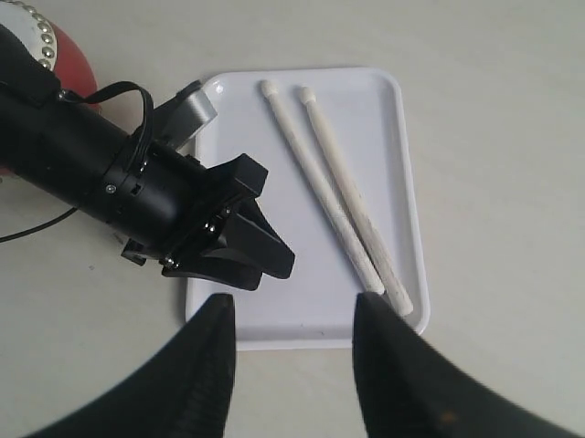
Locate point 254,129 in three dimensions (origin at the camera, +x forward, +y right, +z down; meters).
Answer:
(0.433, -0.035, -0.070)

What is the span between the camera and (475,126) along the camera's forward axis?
425 millimetres

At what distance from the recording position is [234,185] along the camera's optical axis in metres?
0.25

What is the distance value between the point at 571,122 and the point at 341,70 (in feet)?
0.72

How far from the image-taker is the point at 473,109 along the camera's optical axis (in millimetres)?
432

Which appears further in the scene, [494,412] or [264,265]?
[264,265]

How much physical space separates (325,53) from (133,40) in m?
0.20

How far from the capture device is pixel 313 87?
448mm

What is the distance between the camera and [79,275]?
0.39m

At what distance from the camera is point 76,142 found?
0.800 ft

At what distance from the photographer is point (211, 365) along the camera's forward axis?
0.293ft

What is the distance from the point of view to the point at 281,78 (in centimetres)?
44.9

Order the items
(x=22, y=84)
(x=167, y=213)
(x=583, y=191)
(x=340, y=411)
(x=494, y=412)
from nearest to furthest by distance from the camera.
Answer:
1. (x=494, y=412)
2. (x=22, y=84)
3. (x=167, y=213)
4. (x=340, y=411)
5. (x=583, y=191)

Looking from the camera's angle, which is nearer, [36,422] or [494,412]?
[494,412]

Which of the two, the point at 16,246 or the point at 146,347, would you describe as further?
the point at 16,246

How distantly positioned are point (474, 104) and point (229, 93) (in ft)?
0.78

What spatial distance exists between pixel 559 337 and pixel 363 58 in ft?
1.00

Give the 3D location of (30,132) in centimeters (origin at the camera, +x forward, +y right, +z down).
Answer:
(23.5, -13.5, -3.6)

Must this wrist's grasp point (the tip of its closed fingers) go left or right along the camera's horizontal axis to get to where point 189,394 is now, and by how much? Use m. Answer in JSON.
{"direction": "left", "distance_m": 0.018}

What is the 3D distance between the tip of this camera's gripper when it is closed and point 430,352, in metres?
0.04

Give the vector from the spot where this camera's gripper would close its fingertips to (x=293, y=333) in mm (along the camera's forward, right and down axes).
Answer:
(245, 1, 73)

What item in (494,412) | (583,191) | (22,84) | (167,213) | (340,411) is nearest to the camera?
(494,412)

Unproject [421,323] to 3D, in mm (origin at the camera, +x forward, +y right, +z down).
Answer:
(360, 104, 97)

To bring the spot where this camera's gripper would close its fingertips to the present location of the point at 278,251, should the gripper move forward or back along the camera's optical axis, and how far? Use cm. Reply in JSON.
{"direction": "forward", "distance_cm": 17.0}

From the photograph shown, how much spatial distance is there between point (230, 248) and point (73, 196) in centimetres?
9.2

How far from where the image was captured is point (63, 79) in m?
0.36

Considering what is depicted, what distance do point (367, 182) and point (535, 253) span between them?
150 millimetres
